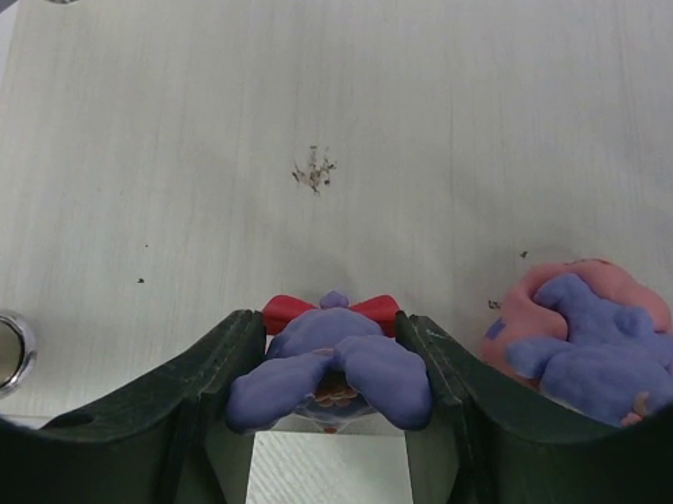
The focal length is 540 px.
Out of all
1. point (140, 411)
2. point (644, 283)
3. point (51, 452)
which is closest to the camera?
point (51, 452)

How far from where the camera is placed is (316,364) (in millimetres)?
108

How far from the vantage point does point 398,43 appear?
0.21 meters

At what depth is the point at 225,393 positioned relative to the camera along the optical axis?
8.5 centimetres

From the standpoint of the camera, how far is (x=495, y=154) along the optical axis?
19.4cm

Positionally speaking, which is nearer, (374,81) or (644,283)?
(644,283)

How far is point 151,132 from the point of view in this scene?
0.20 meters

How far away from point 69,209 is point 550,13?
198mm

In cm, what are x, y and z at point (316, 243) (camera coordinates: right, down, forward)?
(-0.7, -0.3, 19.1)

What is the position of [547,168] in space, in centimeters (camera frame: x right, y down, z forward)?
(7.5, -3.0, 19.2)

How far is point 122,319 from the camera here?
18.9 centimetres

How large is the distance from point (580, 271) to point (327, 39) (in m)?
0.13

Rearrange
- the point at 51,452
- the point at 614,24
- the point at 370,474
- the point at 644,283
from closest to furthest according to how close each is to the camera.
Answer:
1. the point at 51,452
2. the point at 644,283
3. the point at 614,24
4. the point at 370,474

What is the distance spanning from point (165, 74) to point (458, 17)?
0.12m

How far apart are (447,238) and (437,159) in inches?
1.15

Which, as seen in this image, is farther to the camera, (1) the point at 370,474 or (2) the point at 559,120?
(1) the point at 370,474

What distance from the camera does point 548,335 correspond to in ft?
0.49

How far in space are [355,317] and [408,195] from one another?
0.07m

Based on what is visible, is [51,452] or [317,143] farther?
[317,143]

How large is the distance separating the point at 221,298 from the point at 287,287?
0.02 m

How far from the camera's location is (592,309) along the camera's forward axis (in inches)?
5.99

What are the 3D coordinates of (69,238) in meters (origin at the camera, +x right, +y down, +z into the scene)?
(-0.098, -0.005, 0.197)

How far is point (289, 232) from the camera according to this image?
0.19 meters
